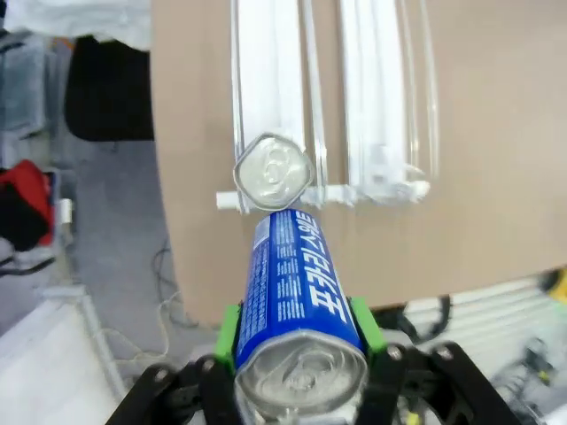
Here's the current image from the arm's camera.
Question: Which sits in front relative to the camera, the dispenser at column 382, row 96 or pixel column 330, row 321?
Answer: Pixel column 330, row 321, I think.

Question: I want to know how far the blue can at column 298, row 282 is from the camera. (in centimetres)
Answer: Estimated at 12.8 centimetres.

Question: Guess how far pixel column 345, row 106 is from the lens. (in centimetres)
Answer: Roughly 33.0 centimetres.

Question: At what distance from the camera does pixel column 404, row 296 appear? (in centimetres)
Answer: About 40.0 centimetres.

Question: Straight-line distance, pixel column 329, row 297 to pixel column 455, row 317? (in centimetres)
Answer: They're about 56.8 centimetres apart.

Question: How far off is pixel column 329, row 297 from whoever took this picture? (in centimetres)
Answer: 12.3 centimetres, roughly.

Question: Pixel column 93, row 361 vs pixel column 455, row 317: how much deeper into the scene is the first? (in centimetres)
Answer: My estimate is 74.7 centimetres.

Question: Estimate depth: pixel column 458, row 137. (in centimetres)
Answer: It's roughly 34.9 centimetres from the lens.

